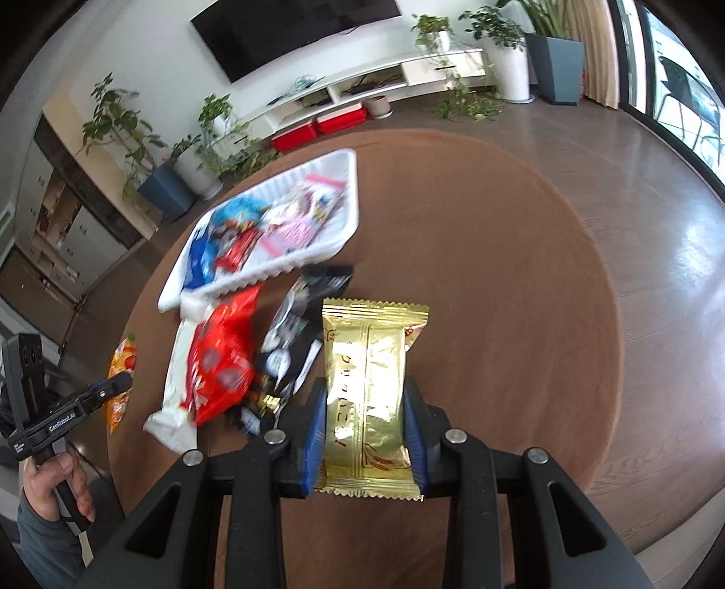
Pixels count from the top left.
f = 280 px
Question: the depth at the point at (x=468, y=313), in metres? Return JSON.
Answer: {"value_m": 0.17}

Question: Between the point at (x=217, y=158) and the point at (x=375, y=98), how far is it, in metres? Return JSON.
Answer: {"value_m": 1.27}

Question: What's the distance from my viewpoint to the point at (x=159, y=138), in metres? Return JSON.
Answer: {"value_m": 1.50}

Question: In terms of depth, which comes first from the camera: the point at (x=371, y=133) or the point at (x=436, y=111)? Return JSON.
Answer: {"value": "point at (x=371, y=133)"}

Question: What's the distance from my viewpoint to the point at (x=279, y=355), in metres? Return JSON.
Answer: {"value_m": 0.17}

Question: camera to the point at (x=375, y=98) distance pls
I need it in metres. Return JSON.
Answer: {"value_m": 1.51}

